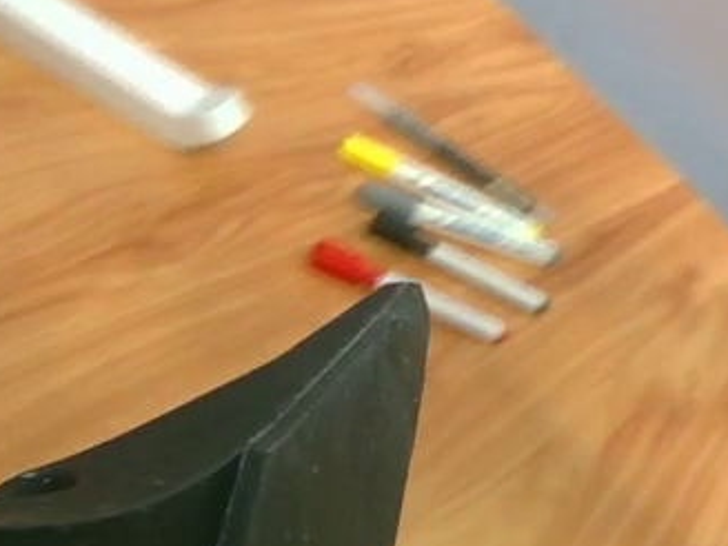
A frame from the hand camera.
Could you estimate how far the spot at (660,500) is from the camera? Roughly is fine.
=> approx. 18 inches
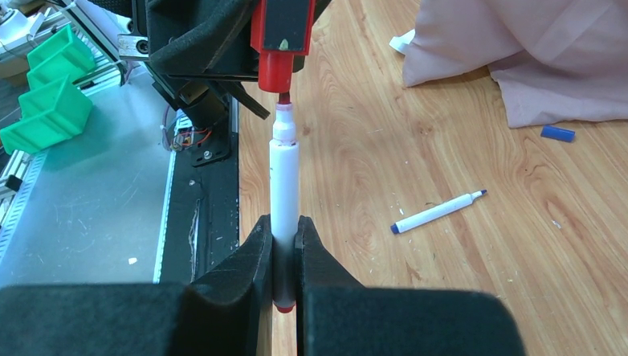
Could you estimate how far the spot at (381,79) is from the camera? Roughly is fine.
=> approx. 21 inches
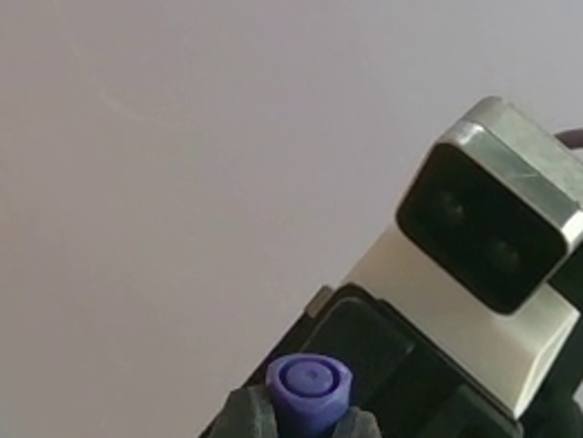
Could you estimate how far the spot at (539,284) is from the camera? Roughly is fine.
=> approx. 9 inches
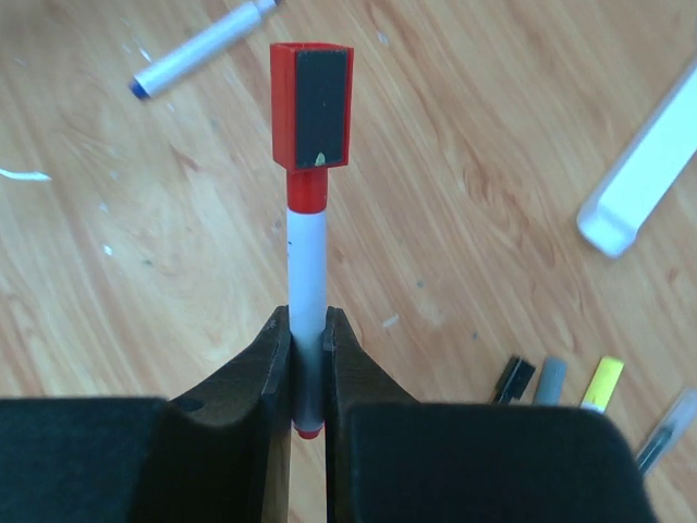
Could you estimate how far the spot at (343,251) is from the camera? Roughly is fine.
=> approx. 11 inches
